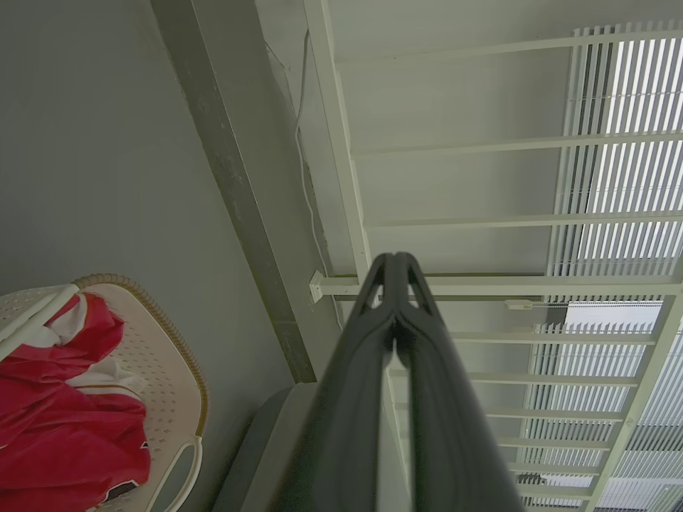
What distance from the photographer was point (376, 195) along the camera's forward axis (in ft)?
3.53

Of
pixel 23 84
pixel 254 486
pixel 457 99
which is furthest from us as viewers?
pixel 457 99

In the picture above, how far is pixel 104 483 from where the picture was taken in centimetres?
39.7

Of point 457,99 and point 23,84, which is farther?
point 457,99

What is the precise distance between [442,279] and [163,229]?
2.188 feet

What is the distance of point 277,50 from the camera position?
2.723ft

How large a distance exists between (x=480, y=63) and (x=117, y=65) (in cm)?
75.0

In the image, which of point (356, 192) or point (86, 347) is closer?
point (86, 347)

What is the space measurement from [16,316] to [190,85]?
486mm

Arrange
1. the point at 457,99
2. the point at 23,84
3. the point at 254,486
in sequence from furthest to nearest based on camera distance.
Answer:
the point at 457,99
the point at 254,486
the point at 23,84

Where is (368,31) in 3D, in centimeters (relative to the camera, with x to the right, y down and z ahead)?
(6.3, -53.6, 80.5)

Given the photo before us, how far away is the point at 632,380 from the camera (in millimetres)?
939

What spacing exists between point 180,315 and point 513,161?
2.891 ft

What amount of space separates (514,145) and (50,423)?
0.82 m

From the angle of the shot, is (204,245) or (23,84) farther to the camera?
(204,245)

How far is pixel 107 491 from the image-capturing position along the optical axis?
15.82 inches

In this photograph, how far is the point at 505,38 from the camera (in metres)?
0.75

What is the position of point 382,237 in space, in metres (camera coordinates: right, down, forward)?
(0.131, -0.059, 1.116)

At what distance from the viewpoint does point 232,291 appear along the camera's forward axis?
779 millimetres

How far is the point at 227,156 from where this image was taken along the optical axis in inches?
27.20

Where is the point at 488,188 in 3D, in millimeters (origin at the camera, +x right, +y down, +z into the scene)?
(427, -199, 974)

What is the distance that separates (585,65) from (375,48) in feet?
1.60

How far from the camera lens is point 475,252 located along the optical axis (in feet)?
3.52
